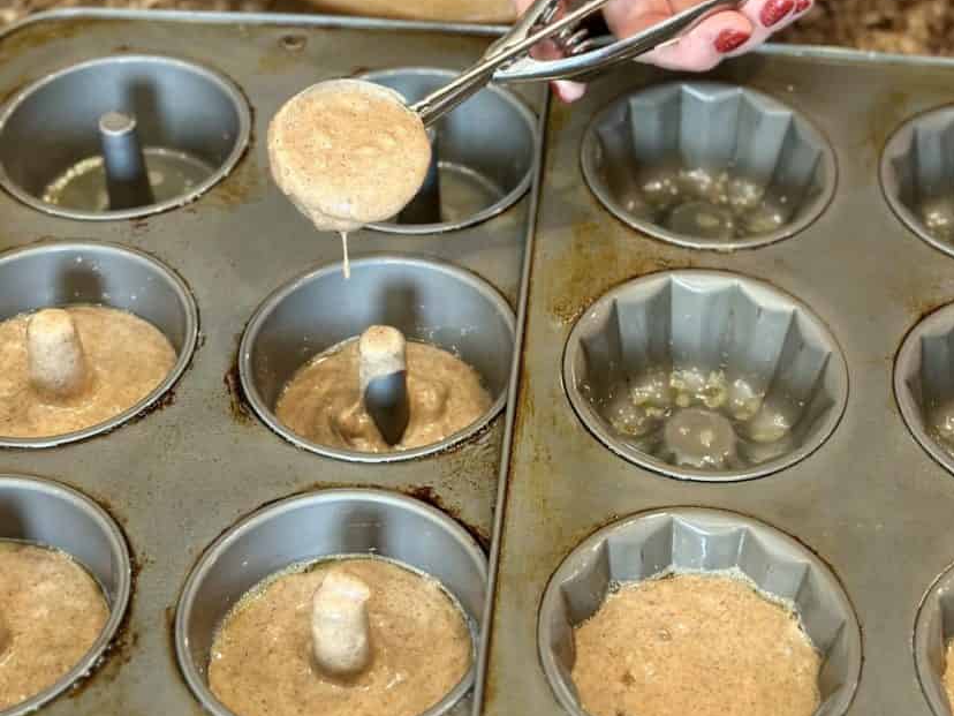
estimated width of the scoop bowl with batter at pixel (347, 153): 55 millimeters
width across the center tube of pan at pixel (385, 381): 15 millimeters
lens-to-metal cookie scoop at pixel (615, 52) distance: 747 millimeters
